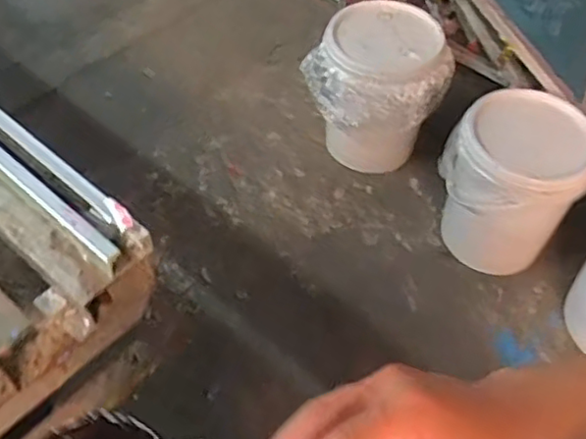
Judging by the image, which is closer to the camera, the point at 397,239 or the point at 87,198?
the point at 87,198

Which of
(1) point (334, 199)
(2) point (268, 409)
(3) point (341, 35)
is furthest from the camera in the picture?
(1) point (334, 199)

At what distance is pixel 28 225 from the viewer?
659mm

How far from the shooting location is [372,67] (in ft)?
5.192

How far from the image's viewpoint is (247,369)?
4.983 ft

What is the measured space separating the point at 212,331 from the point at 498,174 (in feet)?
2.465

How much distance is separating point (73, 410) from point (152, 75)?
5.014 ft

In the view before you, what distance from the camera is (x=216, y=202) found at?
1.788 m

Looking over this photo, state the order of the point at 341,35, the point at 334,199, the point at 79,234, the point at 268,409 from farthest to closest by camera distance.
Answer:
the point at 334,199, the point at 341,35, the point at 268,409, the point at 79,234

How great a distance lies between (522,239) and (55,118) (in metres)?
1.303

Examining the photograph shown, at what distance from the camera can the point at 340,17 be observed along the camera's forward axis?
5.467 feet

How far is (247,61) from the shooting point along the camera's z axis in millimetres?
2184

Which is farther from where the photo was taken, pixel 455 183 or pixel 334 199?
pixel 334 199

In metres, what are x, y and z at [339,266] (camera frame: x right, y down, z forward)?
(0.122, 0.125, 1.698)

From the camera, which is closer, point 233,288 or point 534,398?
point 534,398

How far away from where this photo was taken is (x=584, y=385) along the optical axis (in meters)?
0.368

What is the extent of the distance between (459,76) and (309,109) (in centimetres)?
45.9

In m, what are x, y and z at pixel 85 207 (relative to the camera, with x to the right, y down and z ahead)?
(-0.207, -0.012, 0.644)

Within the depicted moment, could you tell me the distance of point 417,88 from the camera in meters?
1.565

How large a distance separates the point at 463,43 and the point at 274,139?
604 millimetres

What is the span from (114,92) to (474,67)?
1.056 m

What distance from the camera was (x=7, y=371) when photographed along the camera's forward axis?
59.1 cm

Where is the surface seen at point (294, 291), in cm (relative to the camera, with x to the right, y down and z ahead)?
(0.5, 18.5, 165.7)
